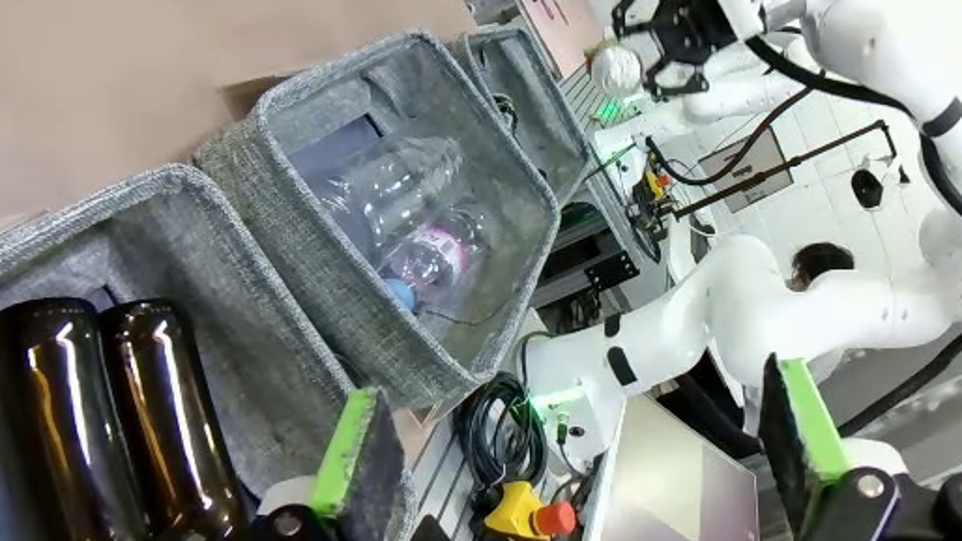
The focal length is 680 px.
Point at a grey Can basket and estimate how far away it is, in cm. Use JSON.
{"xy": [403, 81], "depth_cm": 62.0}
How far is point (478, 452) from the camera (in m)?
0.784
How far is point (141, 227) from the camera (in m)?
0.301
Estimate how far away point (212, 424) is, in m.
0.295
